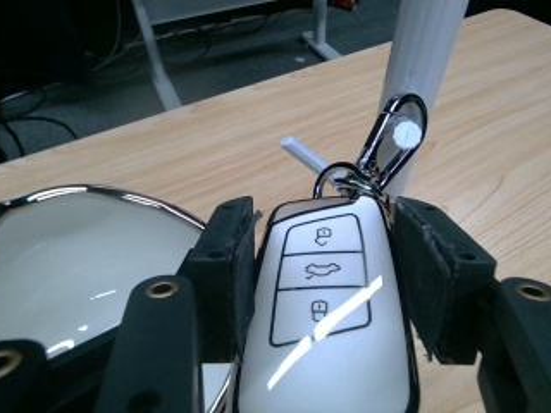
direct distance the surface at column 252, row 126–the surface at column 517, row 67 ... 311 mm
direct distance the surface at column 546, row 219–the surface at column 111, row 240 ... 300 mm
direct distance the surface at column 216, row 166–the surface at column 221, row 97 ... 104 mm
